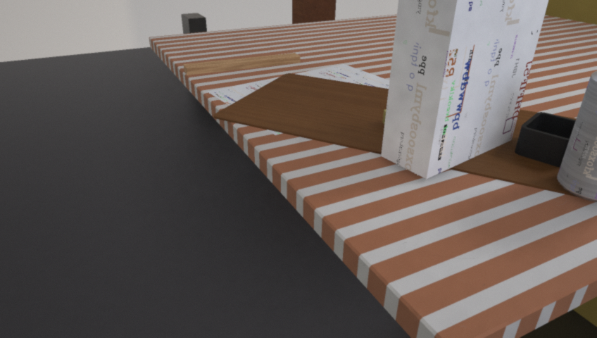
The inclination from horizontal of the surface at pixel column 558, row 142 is 90 degrees.
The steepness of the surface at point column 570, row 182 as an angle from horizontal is 90 degrees.
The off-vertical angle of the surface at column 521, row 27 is 0 degrees.
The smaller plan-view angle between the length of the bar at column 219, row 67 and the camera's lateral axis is 24 degrees.
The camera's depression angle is 29 degrees.
